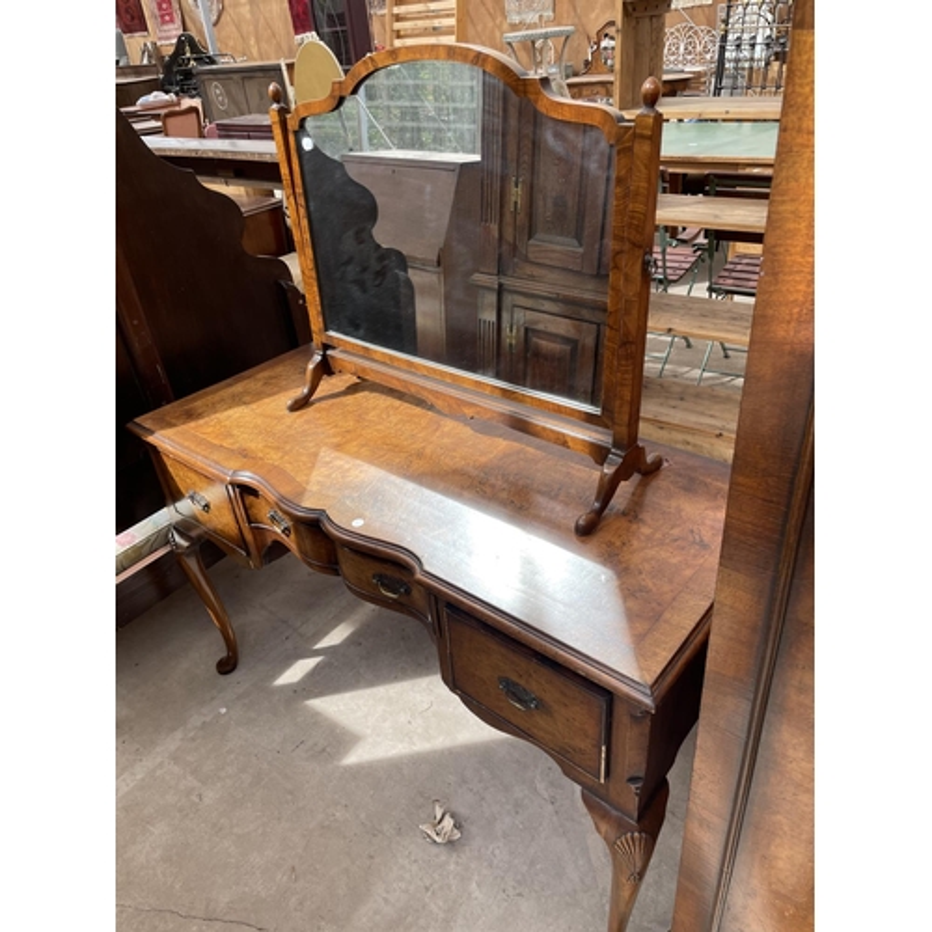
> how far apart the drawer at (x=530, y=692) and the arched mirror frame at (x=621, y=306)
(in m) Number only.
0.57
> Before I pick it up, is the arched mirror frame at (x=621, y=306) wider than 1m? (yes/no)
No.
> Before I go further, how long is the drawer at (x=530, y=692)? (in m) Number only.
0.30
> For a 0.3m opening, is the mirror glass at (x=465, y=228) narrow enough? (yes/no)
No.
